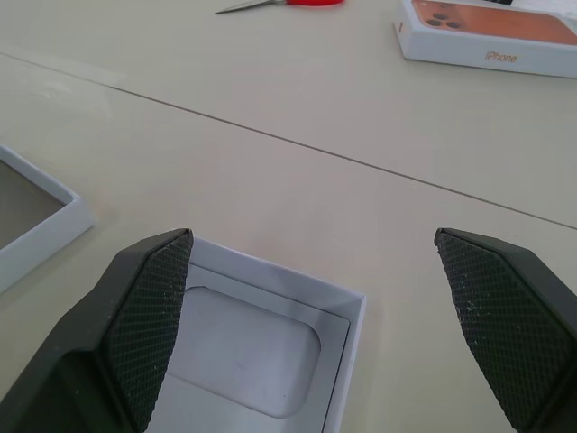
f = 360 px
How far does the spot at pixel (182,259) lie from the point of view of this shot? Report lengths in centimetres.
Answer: That's 9.4 cm.
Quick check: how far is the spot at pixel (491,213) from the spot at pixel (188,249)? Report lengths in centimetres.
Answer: About 20.9 cm.
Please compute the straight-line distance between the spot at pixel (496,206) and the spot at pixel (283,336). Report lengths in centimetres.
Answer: Roughly 17.1 cm.
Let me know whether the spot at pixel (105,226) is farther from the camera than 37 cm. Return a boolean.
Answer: false
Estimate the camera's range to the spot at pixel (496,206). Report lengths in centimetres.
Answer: About 23.6 cm.
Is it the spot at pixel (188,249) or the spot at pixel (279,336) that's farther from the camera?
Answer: The spot at pixel (279,336) is the farther one.
